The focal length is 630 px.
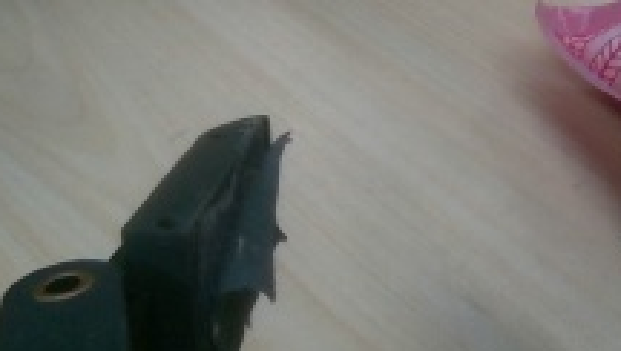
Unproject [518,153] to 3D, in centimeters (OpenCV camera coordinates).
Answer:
(5.6, -0.6, 16.2)

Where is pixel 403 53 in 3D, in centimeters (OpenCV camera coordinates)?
(2.8, -3.7, 18.5)

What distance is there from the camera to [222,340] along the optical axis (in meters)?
0.081

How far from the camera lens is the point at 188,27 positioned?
204mm

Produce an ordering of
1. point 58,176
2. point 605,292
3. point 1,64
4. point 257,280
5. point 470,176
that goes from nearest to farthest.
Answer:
point 257,280 → point 605,292 → point 470,176 → point 58,176 → point 1,64

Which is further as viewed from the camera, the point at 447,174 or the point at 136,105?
the point at 136,105

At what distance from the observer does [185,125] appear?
0.608ft

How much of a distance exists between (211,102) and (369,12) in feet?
0.185

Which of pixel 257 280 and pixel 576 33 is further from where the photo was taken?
pixel 576 33

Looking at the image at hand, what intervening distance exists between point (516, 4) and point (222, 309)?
148 mm

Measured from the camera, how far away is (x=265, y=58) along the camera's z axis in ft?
0.632

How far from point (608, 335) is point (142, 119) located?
137 millimetres

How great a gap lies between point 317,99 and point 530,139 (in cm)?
6.1

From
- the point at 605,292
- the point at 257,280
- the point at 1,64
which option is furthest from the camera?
the point at 1,64

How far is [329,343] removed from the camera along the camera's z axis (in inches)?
5.83

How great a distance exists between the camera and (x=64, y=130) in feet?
0.629

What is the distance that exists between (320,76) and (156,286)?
0.123 m

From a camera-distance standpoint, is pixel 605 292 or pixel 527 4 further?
pixel 527 4

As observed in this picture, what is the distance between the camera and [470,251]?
0.499 ft

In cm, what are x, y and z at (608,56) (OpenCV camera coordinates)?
(7.5, -3.0, 14.8)

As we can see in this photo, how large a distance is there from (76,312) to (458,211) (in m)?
0.110

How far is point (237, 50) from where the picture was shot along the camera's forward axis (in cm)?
19.6

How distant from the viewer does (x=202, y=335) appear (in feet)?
0.242
